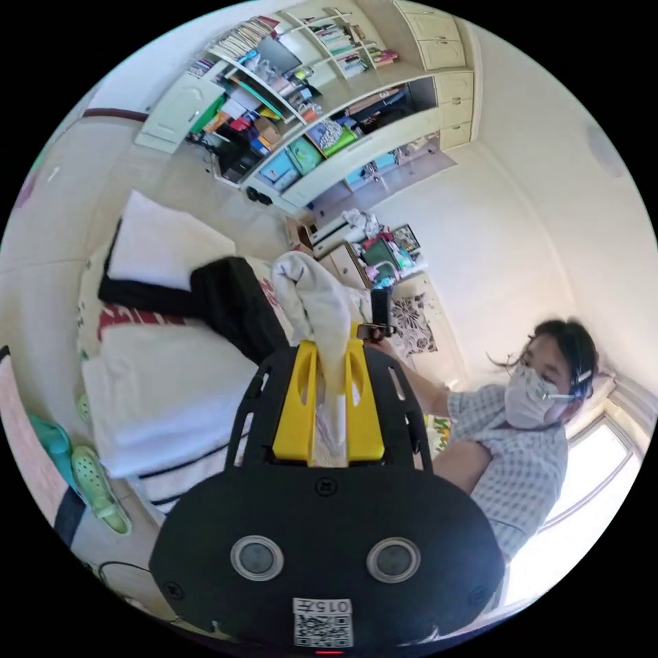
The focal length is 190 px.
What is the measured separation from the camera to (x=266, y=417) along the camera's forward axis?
7.1 centimetres

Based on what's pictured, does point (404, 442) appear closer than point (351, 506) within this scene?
No

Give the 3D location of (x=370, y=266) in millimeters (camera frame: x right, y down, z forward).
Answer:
(389, -681, 1838)

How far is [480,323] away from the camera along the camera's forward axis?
5.929 feet

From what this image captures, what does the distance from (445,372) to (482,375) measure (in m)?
0.50

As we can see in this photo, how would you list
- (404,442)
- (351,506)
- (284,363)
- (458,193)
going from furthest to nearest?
(458,193)
(284,363)
(404,442)
(351,506)

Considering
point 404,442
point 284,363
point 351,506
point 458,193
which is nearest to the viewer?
point 351,506

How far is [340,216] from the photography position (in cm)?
179.2

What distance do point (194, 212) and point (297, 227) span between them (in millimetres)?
1132

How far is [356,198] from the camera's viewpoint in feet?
6.86

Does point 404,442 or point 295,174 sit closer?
point 404,442

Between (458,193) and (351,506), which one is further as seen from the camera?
(458,193)

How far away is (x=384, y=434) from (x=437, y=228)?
2473mm

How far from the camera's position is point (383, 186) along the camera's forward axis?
1939 millimetres

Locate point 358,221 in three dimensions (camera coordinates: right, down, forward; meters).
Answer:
(0.264, -1.137, 1.716)

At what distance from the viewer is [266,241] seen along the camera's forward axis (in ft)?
5.05

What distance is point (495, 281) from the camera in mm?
1648

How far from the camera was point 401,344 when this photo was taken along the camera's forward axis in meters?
1.70

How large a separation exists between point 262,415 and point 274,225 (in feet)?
6.86

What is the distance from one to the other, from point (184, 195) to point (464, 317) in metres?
2.85

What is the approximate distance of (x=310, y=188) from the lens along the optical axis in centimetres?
178.6

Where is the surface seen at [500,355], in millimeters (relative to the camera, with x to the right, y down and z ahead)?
(1990, 243, 1744)

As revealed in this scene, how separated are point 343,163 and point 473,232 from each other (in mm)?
1635
